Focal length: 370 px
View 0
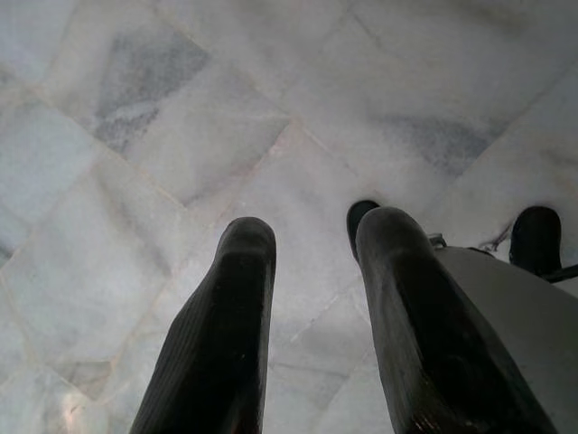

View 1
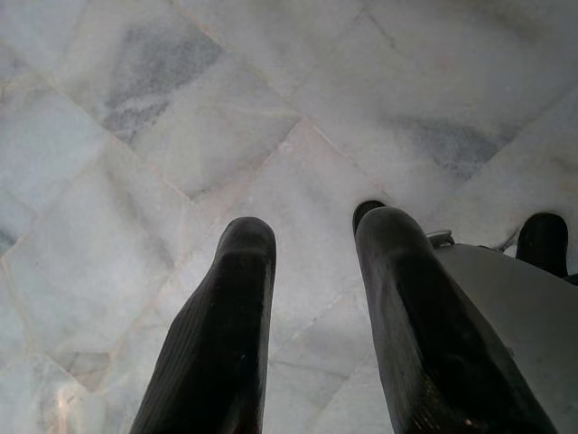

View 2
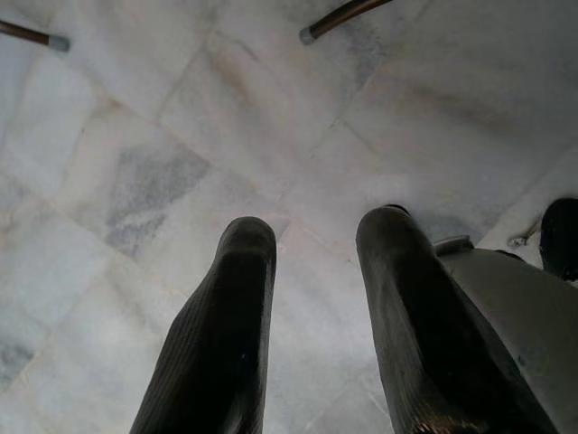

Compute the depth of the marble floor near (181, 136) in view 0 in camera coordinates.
664 mm
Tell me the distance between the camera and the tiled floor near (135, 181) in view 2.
703 mm
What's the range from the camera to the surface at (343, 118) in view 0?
623 mm
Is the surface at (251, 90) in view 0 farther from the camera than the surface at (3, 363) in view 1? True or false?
false
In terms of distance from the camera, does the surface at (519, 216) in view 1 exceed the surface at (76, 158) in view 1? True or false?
false
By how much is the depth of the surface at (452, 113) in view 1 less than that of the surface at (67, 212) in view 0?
112 mm
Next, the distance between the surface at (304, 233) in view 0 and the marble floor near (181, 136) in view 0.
284 mm
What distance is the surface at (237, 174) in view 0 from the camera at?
657 mm
